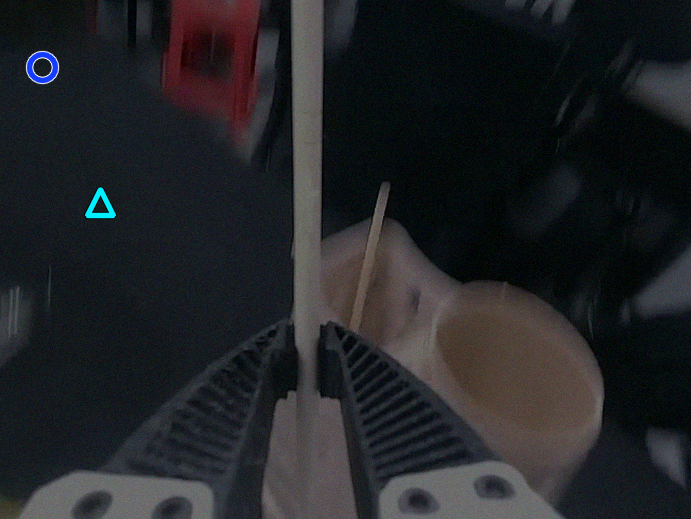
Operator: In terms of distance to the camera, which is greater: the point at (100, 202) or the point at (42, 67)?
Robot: Probably the point at (42, 67).
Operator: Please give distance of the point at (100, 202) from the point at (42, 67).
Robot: Estimated: 24.1 cm.
